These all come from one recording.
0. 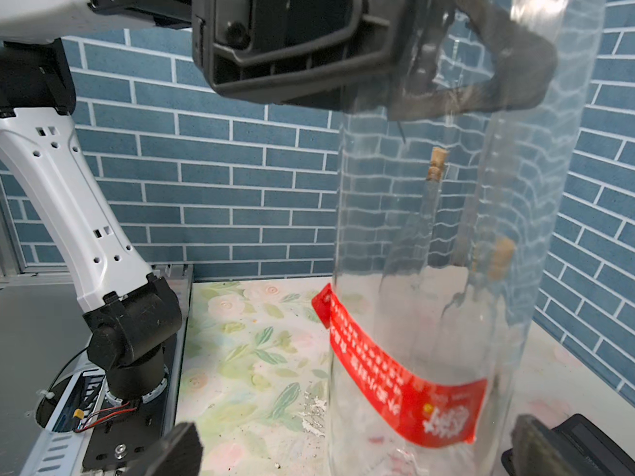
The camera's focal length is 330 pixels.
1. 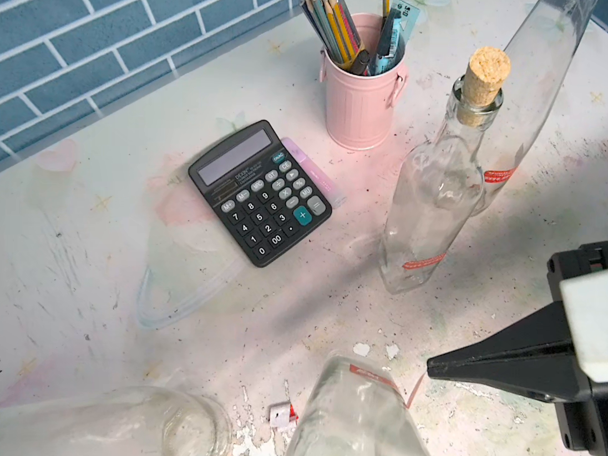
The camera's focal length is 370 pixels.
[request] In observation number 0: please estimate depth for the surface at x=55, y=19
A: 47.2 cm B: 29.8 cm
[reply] B
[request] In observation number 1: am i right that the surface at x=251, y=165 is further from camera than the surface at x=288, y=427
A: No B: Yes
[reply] B
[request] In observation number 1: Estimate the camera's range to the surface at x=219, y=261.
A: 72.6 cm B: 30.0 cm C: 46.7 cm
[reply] C
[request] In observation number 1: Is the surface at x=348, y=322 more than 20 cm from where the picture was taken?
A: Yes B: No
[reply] A
